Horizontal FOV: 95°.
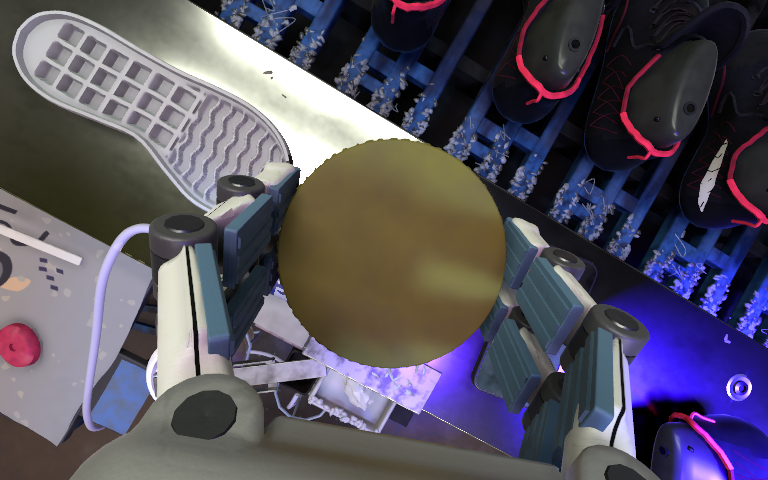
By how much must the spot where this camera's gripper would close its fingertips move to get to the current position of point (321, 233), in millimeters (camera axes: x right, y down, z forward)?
(-28, -9, -12)

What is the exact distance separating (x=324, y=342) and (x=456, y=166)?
0.284ft

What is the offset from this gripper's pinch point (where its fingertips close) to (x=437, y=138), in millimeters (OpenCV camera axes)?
(61, -128, 277)

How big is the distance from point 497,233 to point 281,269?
8.6 cm

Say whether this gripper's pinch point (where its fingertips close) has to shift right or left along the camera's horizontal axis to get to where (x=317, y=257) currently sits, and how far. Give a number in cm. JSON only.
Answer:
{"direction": "left", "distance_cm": 2.9}

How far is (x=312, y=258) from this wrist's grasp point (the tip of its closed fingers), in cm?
3.3

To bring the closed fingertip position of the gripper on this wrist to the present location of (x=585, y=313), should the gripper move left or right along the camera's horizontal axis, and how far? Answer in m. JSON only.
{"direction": "right", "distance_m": 0.056}

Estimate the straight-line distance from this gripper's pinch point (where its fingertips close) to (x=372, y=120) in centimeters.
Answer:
21.9

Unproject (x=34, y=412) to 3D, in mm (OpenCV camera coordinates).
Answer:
(-463, 229, 470)

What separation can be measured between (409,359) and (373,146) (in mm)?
85

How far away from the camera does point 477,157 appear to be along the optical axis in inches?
14.61

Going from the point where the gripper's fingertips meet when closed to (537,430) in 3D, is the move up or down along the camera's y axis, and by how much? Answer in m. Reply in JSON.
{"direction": "down", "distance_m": 0.046}

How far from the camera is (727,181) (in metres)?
0.326

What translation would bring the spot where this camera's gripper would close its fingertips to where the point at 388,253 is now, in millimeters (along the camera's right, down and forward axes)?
(-2, -1, -9)

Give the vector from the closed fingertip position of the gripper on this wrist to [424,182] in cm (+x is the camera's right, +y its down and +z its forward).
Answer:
(1.2, -2.9, -1.0)

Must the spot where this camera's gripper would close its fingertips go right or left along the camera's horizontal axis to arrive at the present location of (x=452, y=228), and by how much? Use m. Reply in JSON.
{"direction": "right", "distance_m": 0.024}

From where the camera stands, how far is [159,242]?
0.081 metres

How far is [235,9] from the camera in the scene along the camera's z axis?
1.123 ft

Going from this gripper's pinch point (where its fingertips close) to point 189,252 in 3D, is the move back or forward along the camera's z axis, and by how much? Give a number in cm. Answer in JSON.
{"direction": "back", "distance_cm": 7.0}

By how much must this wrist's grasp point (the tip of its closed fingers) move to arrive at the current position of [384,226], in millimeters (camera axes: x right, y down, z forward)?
(-3, -11, -10)
